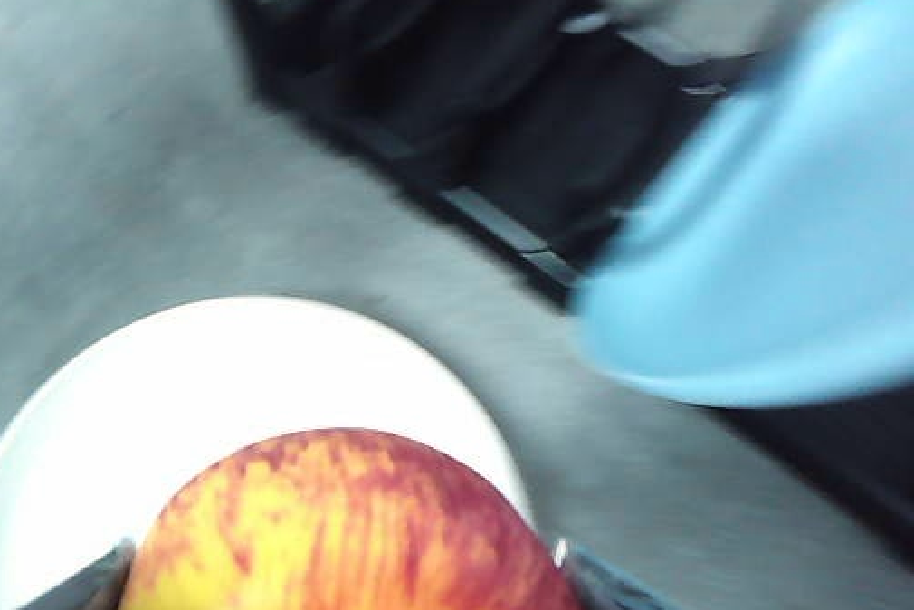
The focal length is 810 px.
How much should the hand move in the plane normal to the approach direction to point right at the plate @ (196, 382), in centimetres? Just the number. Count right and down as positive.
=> (-5.9, 3.4)
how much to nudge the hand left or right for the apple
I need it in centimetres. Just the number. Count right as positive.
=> -0.1
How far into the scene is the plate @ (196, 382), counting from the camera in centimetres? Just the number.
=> 31.9
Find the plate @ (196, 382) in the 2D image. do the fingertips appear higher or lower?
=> lower
